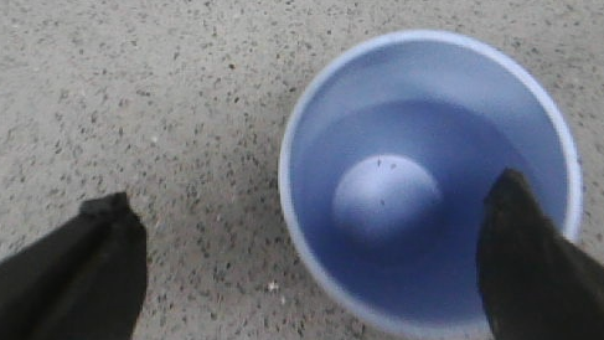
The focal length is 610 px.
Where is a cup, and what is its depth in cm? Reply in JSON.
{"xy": [403, 133], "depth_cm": 24.5}
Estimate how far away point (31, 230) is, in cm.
25.9
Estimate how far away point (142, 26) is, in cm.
28.6
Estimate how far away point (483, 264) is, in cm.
11.1
